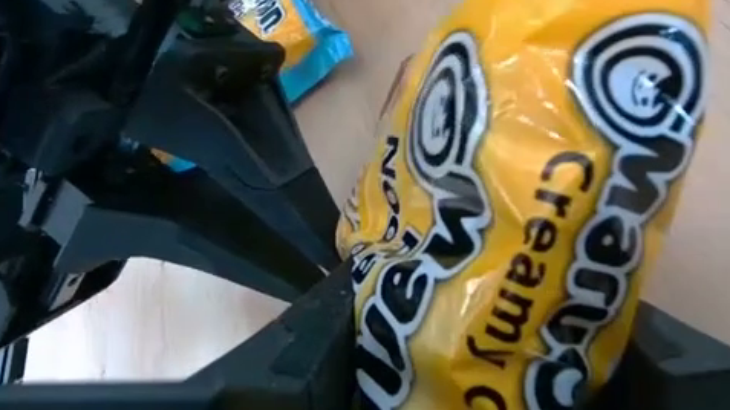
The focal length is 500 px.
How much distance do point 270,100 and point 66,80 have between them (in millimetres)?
52

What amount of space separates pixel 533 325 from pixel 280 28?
0.579 feet

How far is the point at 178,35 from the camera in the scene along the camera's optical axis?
0.128 m

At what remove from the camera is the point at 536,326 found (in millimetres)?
62

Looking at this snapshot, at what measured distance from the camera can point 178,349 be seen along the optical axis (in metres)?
0.213

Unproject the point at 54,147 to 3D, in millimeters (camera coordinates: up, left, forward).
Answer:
(15, 80, 133)

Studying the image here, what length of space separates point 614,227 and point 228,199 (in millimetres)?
118

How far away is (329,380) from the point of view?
6.4 cm

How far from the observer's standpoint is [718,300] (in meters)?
0.104

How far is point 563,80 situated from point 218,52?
103mm

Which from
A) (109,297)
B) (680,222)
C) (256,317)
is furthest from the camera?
(109,297)

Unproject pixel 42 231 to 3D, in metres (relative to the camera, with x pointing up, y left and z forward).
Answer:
(-0.008, 0.092, 0.149)

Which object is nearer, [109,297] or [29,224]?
[29,224]

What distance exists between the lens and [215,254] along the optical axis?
0.145 meters

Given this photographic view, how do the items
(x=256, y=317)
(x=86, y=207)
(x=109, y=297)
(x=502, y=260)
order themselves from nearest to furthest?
1. (x=502, y=260)
2. (x=86, y=207)
3. (x=256, y=317)
4. (x=109, y=297)

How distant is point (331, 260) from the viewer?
0.144 meters

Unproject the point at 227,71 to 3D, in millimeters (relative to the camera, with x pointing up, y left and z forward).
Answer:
(37, 38, 141)

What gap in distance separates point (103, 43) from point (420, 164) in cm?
9.2

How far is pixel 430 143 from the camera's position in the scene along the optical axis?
0.075m

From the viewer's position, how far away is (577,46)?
0.059m

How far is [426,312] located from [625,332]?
0.086 feet

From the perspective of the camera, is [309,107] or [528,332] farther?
[309,107]

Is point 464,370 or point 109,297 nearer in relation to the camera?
point 464,370
